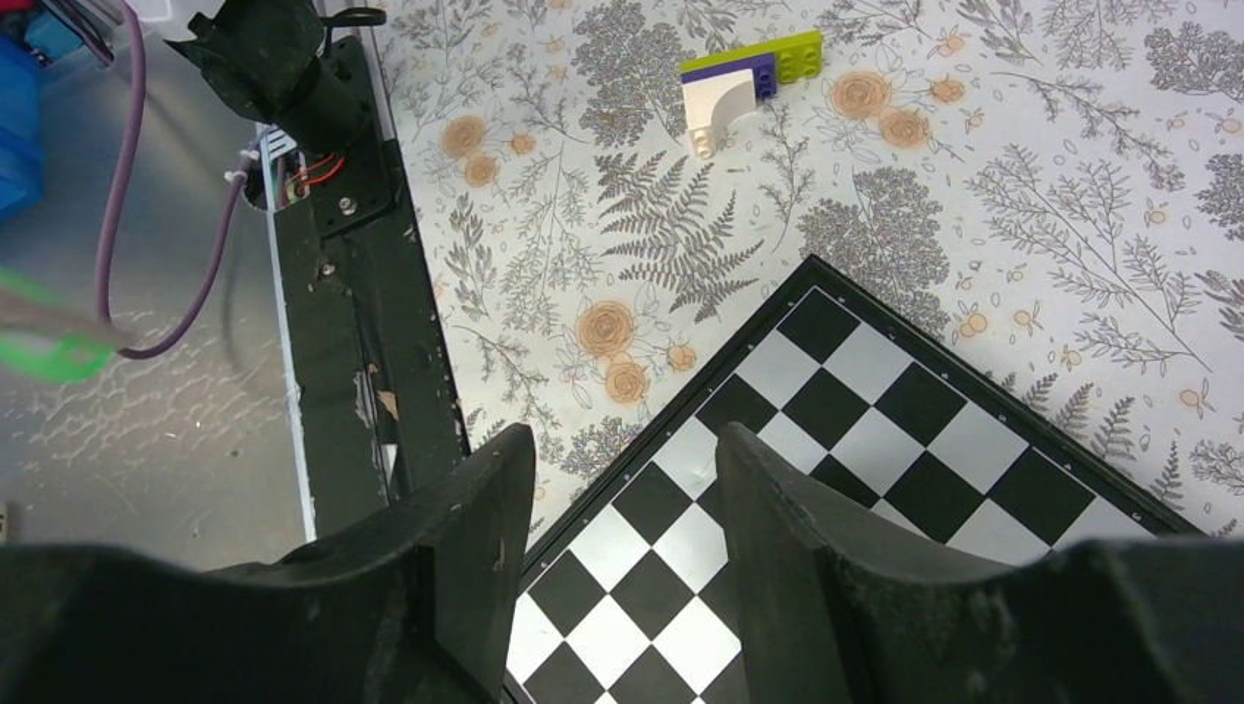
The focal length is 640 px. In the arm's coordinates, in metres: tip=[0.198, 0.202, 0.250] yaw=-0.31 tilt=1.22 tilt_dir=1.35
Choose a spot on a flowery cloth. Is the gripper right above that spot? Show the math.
Flowery cloth: pixel (999, 162)
Going straight down, the gripper lands at: (732, 523)
Gap right in the image ≈ 0.182 m
Gap up in the image ≈ 0.216 m
Image right, in the arm's axes = (cos(yaw), sin(yaw)) = (cos(-0.31), sin(-0.31)) = (0.952, -0.305)
Image up, in the arm's axes = (-sin(yaw), cos(yaw)) = (0.305, 0.952)
Move = gap right · image right + gap up · image up = 0.182 · (0.952, -0.305) + 0.216 · (0.305, 0.952) = (0.239, 0.150) m
New position = tip + move = (0.198, 0.202) + (0.239, 0.150) = (0.437, 0.352) m
Distance to move = √(0.239² + 0.150²) = 0.282 m
Lined up (within 0.02 m)? 0.282 ≥ 0.02, so no
